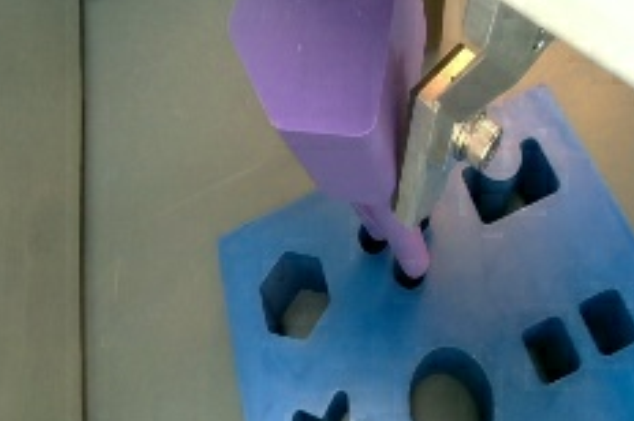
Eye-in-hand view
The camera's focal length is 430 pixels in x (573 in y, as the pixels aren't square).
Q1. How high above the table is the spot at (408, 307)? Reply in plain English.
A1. Measured up from the table, the spot at (408, 307) is at 49 mm.

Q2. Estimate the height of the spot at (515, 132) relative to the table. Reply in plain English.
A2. The spot at (515, 132) is 49 mm above the table.

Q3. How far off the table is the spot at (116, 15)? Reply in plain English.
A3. Relative to the table, the height of the spot at (116, 15) is 0 mm.

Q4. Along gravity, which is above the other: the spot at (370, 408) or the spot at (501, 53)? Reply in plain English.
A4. Of the spot at (370, 408) and the spot at (501, 53), the spot at (501, 53) is higher.

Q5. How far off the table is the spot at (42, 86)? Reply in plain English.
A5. The spot at (42, 86) is 32 mm above the table.

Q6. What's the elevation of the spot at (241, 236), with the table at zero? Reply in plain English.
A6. Measured up from the table, the spot at (241, 236) is at 49 mm.

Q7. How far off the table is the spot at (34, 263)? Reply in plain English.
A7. Measured up from the table, the spot at (34, 263) is at 32 mm.

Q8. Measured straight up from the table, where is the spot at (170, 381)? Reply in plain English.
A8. The spot at (170, 381) is 0 mm above the table.

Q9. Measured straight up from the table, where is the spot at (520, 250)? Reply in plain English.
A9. Relative to the table, the height of the spot at (520, 250) is 49 mm.

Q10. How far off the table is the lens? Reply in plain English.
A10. The lens's height over the table is 285 mm.

